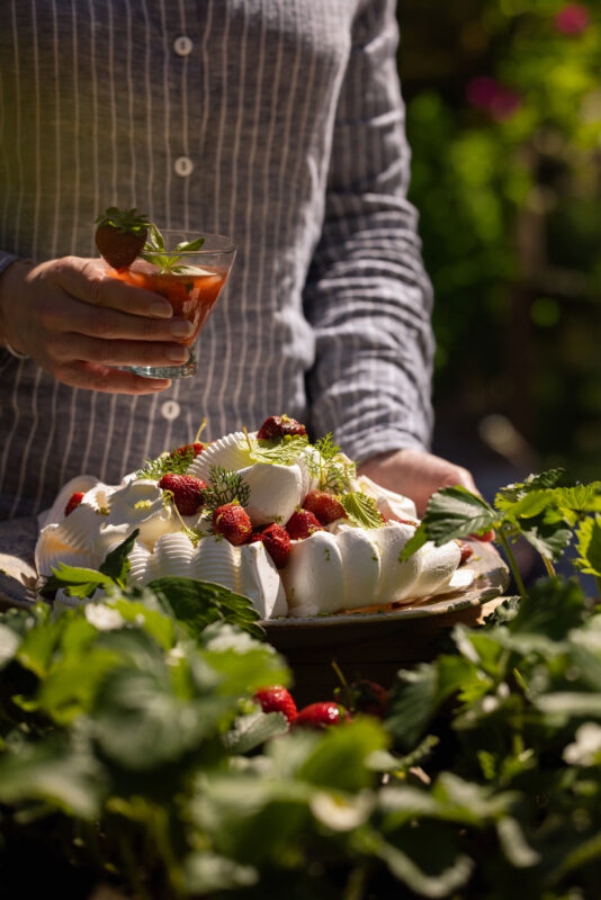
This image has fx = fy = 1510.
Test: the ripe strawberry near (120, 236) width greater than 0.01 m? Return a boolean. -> True
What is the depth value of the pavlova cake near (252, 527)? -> 38.1 in
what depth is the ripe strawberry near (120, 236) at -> 40.7 in
